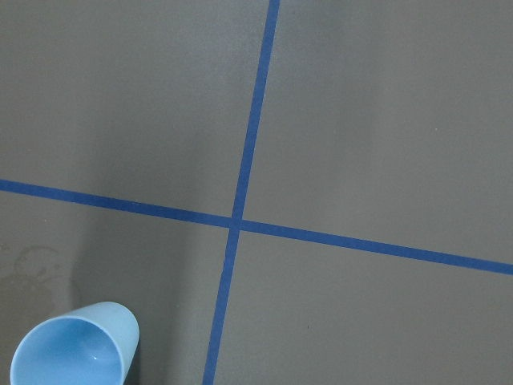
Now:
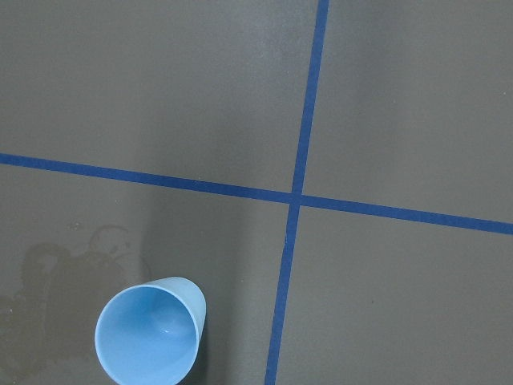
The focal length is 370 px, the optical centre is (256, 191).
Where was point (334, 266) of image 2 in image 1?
[271, 291]
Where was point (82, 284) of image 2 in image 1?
[4, 308]
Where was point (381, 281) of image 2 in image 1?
[316, 307]
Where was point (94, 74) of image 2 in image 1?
[27, 85]
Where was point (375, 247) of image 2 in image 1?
[311, 273]
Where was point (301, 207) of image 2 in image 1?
[241, 232]
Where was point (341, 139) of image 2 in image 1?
[283, 165]
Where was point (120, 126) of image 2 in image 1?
[54, 141]
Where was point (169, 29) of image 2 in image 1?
[111, 44]
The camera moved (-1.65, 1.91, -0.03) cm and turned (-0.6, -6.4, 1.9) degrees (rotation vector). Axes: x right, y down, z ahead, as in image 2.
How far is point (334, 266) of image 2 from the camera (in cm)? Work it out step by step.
In image 1: (271, 291)
Lens distortion: small
Without the rotation = (271, 291) rotated by (0.6, 6.4, -1.9) degrees = (316, 287)
Parallax in y = 287 - 266 = 21 px
Pixels from centre = 287 - 191 = 96 px
Depth = (focal length * move down - pixels from centre * move ahead) / parallax = (370 * 1.91 - 96 * (-0.03)) / 21 = (706.7 - (-2.88)) / 21 = 709.58 / 21 = 33.8 cm
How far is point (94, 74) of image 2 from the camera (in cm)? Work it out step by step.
In image 1: (27, 85)
Lens distortion: small
Without the rotation = (27, 85) rotated by (0.6, 6.4, -1.9) degrees = (77, 94)
Parallax in y = 94 - 74 = 20 px
Pixels from centre = 94 - 191 = -97 px
Depth = (focal length * move down - pixels from centre * move ahead) / parallax = (370 * 1.91 - (-97) * (-0.03)) / 20 = (706.7 - 2.91) / 20 = 703.79 / 20 = 35.2 cm
